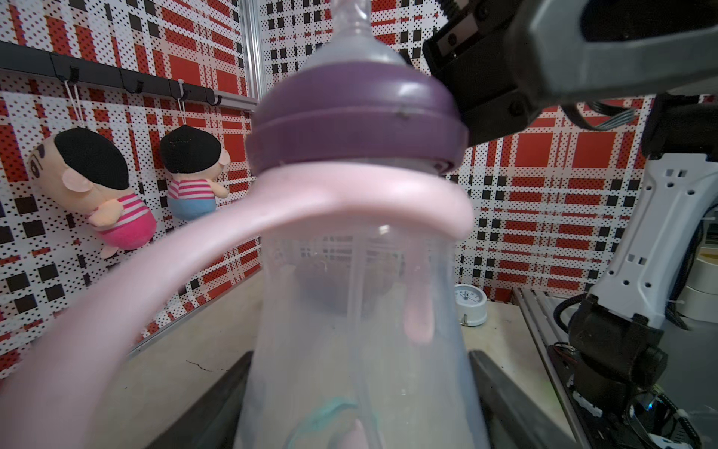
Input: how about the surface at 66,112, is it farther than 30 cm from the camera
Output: yes
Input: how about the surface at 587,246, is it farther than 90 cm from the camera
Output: no
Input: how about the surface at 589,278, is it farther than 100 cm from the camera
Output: no
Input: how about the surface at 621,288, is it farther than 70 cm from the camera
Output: no
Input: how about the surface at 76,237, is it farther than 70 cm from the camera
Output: no
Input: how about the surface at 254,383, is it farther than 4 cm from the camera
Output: yes
